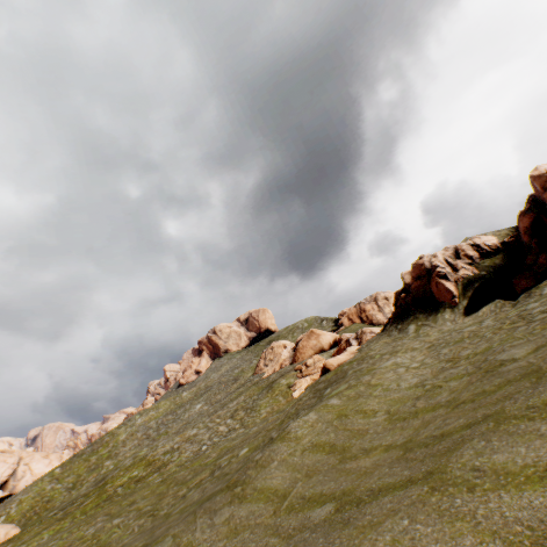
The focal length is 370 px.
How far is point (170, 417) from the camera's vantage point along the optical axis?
254ft

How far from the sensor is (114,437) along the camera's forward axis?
7521cm

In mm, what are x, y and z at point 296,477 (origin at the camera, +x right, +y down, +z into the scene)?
(806, 7388, 13290)

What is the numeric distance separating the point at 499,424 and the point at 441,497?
10.8 feet

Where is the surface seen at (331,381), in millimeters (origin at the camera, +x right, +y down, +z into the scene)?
(4376, 8371, 28496)

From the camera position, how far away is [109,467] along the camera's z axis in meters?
63.7

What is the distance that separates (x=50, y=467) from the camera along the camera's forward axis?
76.4 metres

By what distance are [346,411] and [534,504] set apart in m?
12.9

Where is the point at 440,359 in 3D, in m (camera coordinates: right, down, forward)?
(9.39, 4.94, 21.28)

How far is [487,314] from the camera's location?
26.7 metres

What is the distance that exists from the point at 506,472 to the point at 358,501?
3570 mm

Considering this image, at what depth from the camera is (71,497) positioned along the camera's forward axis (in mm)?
55907

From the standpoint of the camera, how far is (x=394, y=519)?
6.53 m

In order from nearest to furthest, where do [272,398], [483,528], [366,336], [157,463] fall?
[483,528] < [157,463] < [272,398] < [366,336]

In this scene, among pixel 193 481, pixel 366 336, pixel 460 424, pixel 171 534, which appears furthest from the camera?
pixel 366 336

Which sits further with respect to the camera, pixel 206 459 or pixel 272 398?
pixel 272 398

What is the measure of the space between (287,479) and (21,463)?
85979 millimetres

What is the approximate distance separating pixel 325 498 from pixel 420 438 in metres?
3.54

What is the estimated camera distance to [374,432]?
1488 centimetres

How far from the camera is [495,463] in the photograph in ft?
23.7

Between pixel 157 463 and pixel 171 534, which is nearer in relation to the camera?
pixel 171 534

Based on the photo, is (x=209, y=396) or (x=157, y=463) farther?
(x=209, y=396)

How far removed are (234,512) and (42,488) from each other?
70.5m
